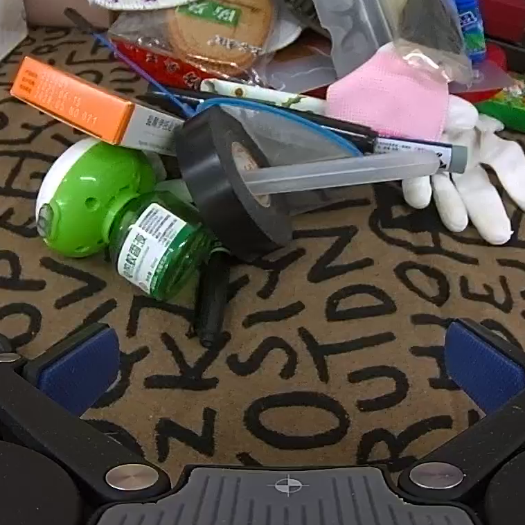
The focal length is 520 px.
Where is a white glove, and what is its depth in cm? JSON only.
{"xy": [478, 176], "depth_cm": 31.3}
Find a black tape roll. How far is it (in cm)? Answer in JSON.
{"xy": [235, 182], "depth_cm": 22.4}
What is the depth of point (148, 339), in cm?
22.1
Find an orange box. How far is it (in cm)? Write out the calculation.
Pixel: (72, 100)
Edges: (85, 133), (104, 88)
Size in pixels = √((104 − 85)² + (133 − 88)²) = 49 px
Physical size ≈ 2.0 cm
Distance from the camera = focal length × physical size ÷ size in pixels = 520 × 2.0 ÷ 49 = 21.2 cm
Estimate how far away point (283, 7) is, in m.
0.371
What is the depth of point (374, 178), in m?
0.243
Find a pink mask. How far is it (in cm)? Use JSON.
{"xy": [387, 100], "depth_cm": 29.5}
